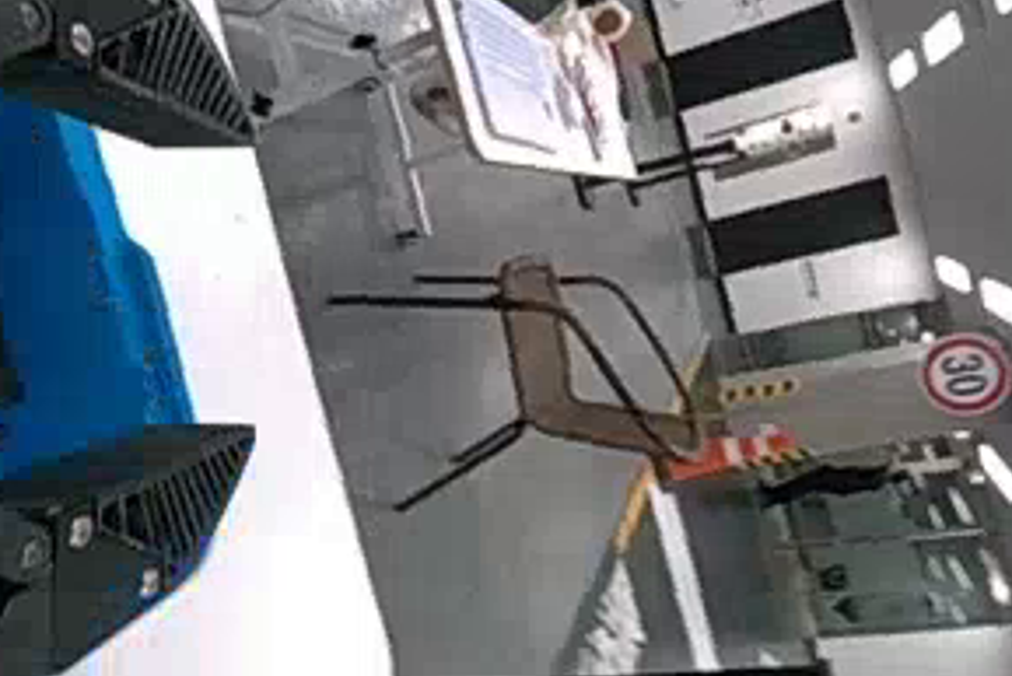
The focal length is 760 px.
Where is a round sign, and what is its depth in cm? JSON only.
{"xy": [964, 366], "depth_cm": 417.8}
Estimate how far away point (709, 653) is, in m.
4.728
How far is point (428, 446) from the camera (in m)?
2.135
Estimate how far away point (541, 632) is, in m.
2.541
